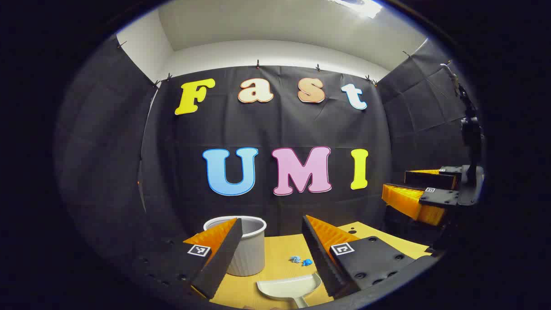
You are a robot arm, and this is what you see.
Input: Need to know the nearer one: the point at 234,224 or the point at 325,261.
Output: Closer: the point at 325,261
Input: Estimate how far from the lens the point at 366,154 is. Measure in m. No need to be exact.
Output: Around 0.78 m.
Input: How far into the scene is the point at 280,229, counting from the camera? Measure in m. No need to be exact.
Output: Depth: 0.70 m.
